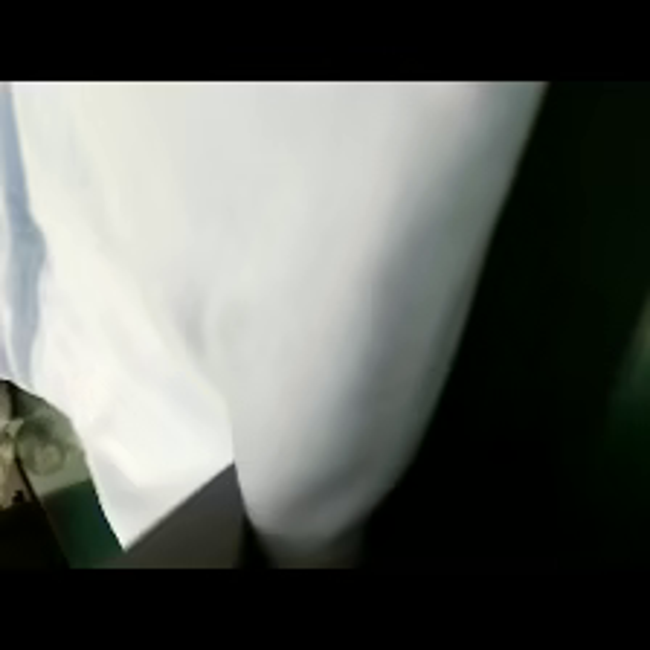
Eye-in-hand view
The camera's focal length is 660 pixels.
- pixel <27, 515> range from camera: 583 millimetres.
